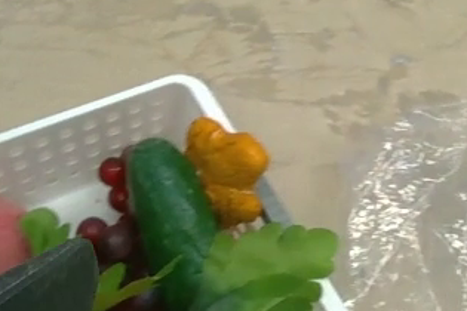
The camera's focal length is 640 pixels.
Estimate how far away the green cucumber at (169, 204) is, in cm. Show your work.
Real size ≈ 8.9 cm
Edges: (148, 139), (198, 289)
Size in the image = √((198 - 148)² + (289 - 139)²) = 158 px
Distance = focal length × real size / size in the image = 640 × 8.9 / 158 = 36.1 cm
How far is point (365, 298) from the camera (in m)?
0.450
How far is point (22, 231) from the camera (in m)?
0.349
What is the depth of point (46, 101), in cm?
47.3
